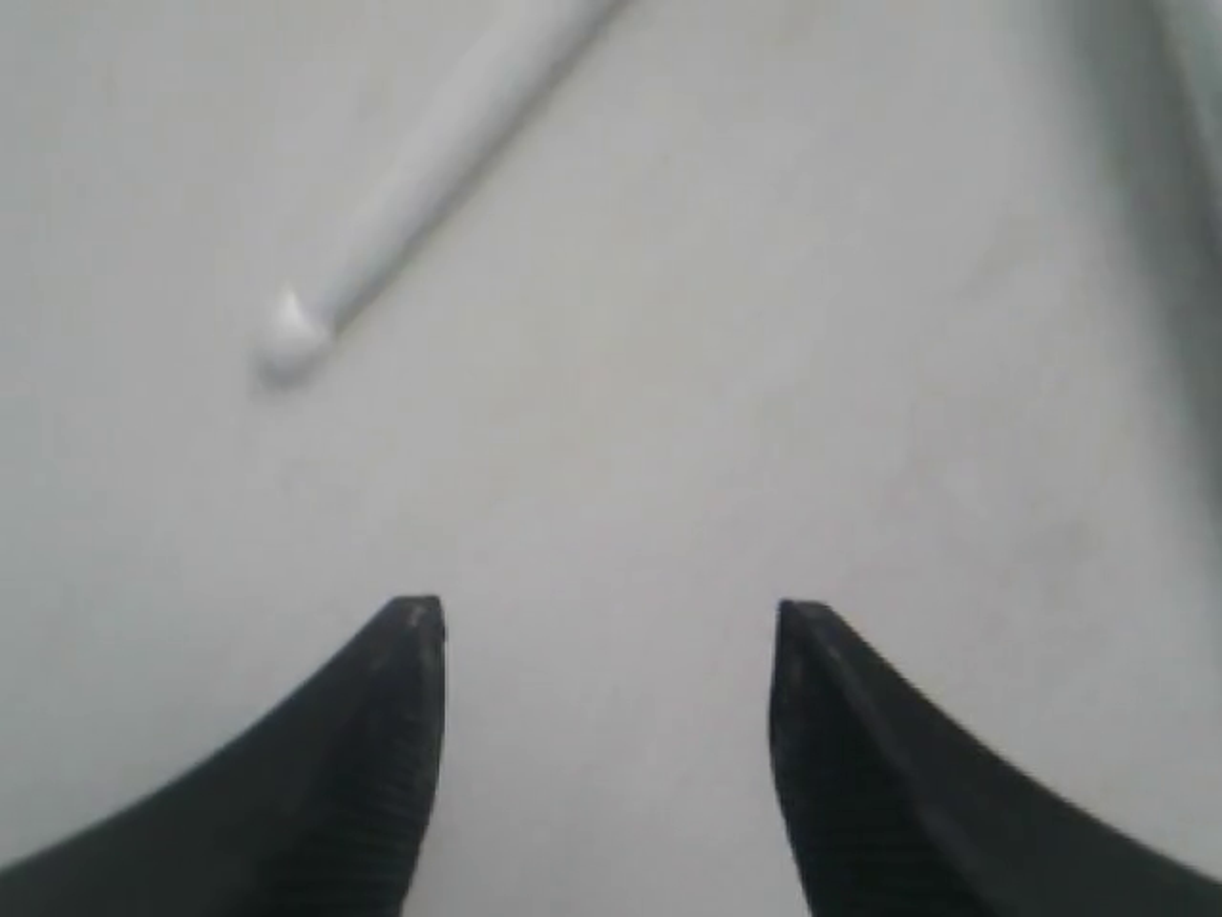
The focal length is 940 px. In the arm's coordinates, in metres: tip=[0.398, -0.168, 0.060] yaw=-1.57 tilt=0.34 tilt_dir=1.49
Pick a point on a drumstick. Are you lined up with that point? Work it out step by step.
Drumstick: pixel (409, 182)
Going straight down, the gripper lands at: (747, 452)
Error right in the image ~ -0.076 m
Error up in the image ~ 0.051 m
Image right, in the arm's axes = (cos(yaw), sin(yaw)) = (cos(-1.57), sin(-1.57)) = (0.001, -1.000)
Image up, in the arm's axes = (-sin(yaw), cos(yaw)) = (1.000, 0.001)
Move = error right * image right + error up * image up = -0.076 * (0.001, -1.000) + 0.051 * (1.000, 0.001) = (0.051, 0.076) m
Goal = tip + move = (0.398, -0.168) + (0.051, 0.076) = (0.449, -0.092) m
Length of the move = sqrt(0.051**2 + 0.076**2) = 0.092 m
Lined up (within 0.02 m)? 0.092 >= 0.02, so no
